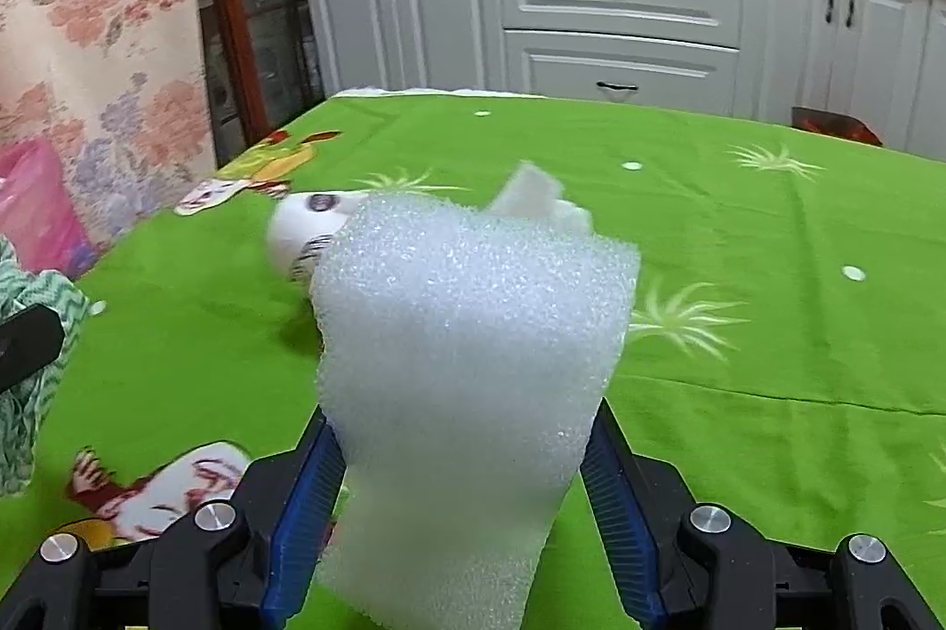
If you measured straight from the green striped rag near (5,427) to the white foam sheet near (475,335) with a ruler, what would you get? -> Roughly 14.8 centimetres
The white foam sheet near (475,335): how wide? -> Roughly 4.8 centimetres
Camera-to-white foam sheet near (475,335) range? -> Roughly 8.4 centimetres
